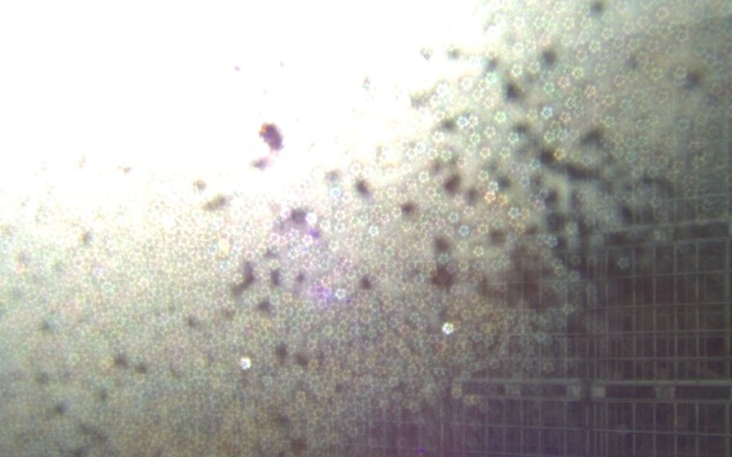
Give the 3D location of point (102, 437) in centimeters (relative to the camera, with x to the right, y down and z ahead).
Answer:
(-318, 242, 1038)

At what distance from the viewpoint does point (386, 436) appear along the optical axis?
923 centimetres

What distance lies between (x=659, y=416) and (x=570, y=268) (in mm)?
1548

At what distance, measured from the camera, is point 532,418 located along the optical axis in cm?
823

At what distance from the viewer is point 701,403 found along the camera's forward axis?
25.2 ft

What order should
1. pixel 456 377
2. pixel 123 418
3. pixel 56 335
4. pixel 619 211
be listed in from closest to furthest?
1. pixel 619 211
2. pixel 456 377
3. pixel 123 418
4. pixel 56 335

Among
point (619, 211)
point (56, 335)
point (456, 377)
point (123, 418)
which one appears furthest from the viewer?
point (56, 335)

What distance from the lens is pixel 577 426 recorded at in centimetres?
820

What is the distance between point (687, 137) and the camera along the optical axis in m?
7.55

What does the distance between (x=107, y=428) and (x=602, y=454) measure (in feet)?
19.9

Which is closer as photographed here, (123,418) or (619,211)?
(619,211)

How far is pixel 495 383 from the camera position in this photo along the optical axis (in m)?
7.20

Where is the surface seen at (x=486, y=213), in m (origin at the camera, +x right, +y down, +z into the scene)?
(1.12, -0.12, 8.28)

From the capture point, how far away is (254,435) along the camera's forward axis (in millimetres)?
8577

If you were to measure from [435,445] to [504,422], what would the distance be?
1203mm

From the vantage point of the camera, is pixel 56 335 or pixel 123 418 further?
pixel 56 335

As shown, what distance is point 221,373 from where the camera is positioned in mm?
10767

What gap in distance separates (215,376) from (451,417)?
332 centimetres

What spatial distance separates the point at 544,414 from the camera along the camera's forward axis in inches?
334

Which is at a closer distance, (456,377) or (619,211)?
(619,211)

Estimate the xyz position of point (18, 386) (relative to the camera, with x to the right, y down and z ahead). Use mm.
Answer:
(-5773, 2534, 14428)

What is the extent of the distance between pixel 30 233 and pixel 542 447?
58.2ft

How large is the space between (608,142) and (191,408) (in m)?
5.21
